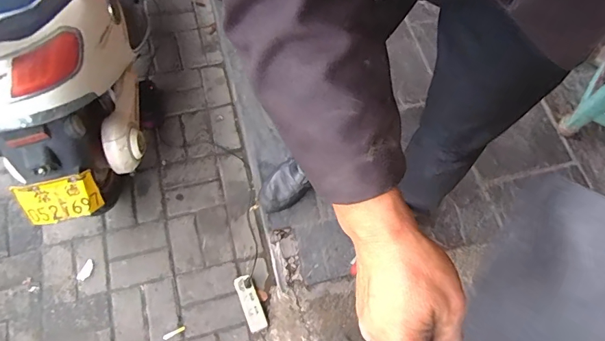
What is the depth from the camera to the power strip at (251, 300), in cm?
121.2
